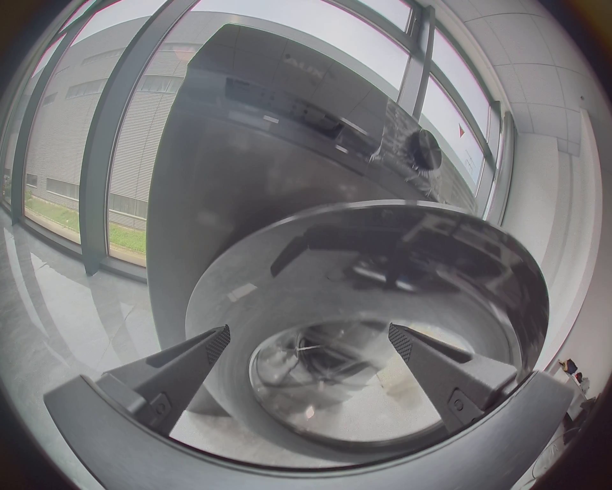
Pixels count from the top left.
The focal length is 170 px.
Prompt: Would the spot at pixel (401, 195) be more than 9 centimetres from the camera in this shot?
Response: Yes

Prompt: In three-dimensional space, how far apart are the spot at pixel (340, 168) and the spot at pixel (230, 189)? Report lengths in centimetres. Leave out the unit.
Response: 11.3

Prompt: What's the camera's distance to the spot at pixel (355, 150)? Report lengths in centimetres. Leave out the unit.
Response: 15.7

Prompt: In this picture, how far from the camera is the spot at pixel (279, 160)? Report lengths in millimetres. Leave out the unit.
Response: 145

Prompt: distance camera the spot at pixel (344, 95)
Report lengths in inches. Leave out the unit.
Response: 5.2

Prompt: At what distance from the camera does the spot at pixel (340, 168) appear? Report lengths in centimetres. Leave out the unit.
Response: 16.3

